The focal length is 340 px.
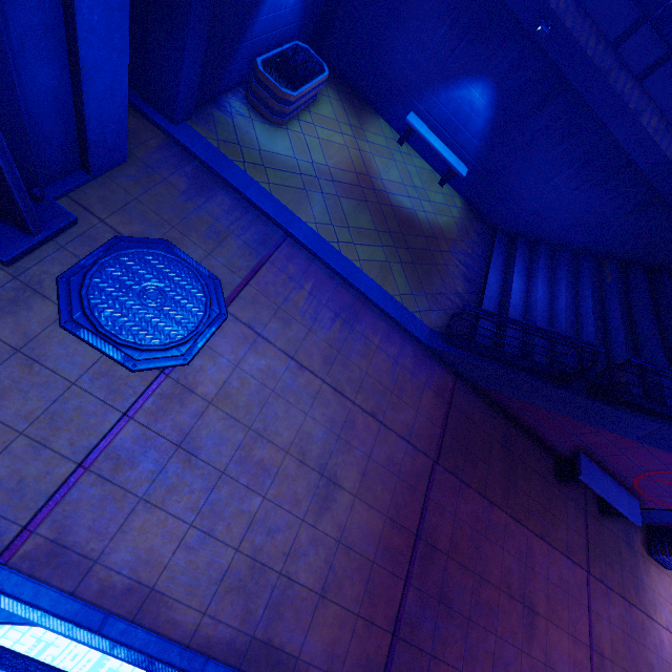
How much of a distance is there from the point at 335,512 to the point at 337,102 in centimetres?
1033

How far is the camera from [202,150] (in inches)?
252

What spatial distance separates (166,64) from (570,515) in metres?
12.6

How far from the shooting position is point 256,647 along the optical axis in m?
4.16

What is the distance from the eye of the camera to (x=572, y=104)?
28.2 ft

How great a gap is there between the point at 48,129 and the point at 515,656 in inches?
427

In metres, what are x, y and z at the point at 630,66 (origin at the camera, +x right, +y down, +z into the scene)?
(6.82, -6.24, 7.79)

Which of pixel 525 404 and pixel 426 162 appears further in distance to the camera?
pixel 426 162

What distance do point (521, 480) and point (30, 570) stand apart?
28.4 feet

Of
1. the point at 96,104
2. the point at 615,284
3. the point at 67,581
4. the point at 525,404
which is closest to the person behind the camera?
the point at 67,581

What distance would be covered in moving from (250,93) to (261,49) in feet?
3.48

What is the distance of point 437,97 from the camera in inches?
377

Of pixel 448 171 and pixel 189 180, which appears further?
pixel 448 171

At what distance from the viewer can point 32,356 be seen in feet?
13.4

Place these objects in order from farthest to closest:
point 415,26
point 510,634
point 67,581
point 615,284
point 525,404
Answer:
point 615,284
point 415,26
point 525,404
point 510,634
point 67,581

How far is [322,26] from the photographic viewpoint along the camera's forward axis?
923 cm

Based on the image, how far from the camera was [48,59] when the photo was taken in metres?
3.64

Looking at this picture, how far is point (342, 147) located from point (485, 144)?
4453 mm

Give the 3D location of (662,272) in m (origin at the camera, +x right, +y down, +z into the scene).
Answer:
(10.01, -1.95, 10.32)

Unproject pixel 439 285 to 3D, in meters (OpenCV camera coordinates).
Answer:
(2.71, -1.33, 8.80)

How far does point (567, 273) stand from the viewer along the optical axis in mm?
10273

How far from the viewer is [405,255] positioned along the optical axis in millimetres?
8523

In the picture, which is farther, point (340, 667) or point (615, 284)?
point (615, 284)
